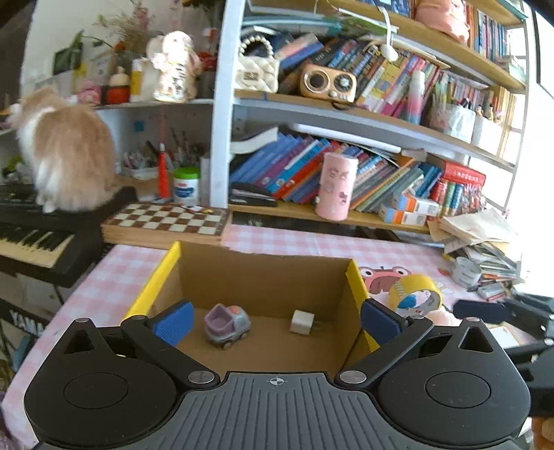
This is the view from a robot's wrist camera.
If they were matching objects, which would take up more pixels in this wrist-camera shot, the yellow tape roll or the pink cylinder at (339, 169)?
Answer:
The yellow tape roll.
Measuring sideways from the yellow tape roll, which edge of the frame, left or right, could a ruler reach only in the longest distance?
Answer:
Left.
If a fog effect that thickens with distance were added to this image, which of the yellow tape roll or the pink cylinder at (339, 169) would stay more clearly visible?
Answer:
The yellow tape roll.
To spot the yellow tape roll near the end of an edge-to-edge sweep of the photo, should the sweep begin at the right or left edge?
Answer:
Left.
